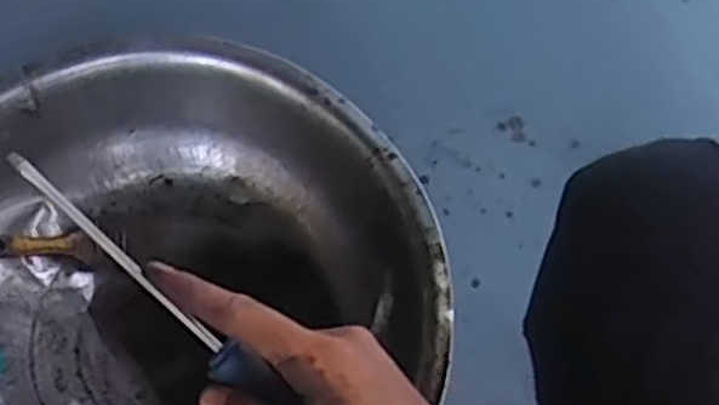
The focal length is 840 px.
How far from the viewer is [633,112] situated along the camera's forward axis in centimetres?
108.4

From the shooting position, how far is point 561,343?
449mm

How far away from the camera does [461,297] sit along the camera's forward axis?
859 mm

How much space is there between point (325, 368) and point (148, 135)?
0.574 metres

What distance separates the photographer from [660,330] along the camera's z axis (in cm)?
42.0

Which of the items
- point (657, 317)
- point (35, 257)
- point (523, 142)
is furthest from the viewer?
point (523, 142)

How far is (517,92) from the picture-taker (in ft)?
3.875

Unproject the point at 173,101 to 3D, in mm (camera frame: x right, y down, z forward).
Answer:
(-189, -101, 846)

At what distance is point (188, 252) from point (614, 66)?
572mm

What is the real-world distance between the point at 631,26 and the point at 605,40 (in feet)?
0.130

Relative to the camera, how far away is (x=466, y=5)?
1161 mm

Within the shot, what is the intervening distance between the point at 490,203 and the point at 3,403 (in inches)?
21.12

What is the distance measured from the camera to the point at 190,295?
0.355 metres

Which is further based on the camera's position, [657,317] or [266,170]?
[266,170]

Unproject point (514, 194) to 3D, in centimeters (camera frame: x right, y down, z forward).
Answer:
(16.1, -0.6, 91.0)

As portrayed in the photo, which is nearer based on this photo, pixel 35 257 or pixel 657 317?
pixel 657 317

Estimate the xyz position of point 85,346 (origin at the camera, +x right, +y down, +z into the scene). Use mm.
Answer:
(-279, 146, 817)

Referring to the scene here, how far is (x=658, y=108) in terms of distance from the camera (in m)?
1.057

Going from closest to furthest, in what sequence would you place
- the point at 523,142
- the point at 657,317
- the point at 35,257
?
the point at 657,317 → the point at 35,257 → the point at 523,142

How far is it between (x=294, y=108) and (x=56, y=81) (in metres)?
0.220

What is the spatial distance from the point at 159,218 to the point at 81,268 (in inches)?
3.73

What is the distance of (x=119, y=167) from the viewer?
2.814ft
